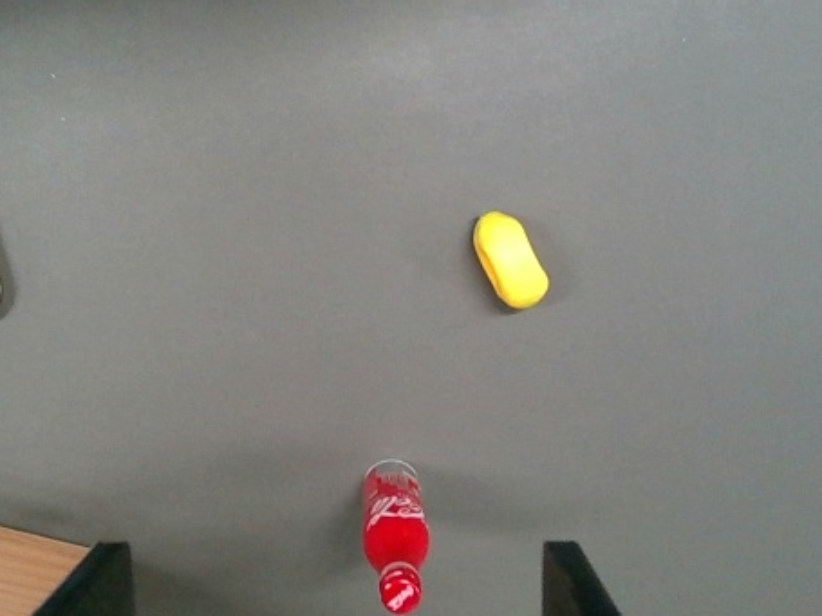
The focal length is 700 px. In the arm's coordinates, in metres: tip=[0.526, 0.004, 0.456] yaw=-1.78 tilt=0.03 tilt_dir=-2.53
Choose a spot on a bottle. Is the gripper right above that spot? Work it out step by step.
Bottle: at (396, 533)
Where the gripper would land: (353, 298)
Gap right in the image ~ 0.030 m
Gap up in the image ~ -0.163 m
Image right, in the arm's axes = (cos(yaw), sin(yaw)) = (cos(-1.78), sin(-1.78)) = (-0.208, -0.978)
Image up, in the arm's axes = (-sin(yaw), cos(yaw)) = (0.978, -0.208)
Move = gap right * image right + gap up * image up = 0.030 * (-0.208, -0.978) + (-0.163) * (0.978, -0.208) = (-0.166, 0.005) m
Target = tip + move = (0.526, 0.004) + (-0.166, 0.005) = (0.360, 0.009) m
Distance to move = sqrt((-0.166)**2 + 0.005**2) = 0.166 m
Lined up (within 0.02 m)? 0.166 >= 0.02, so no
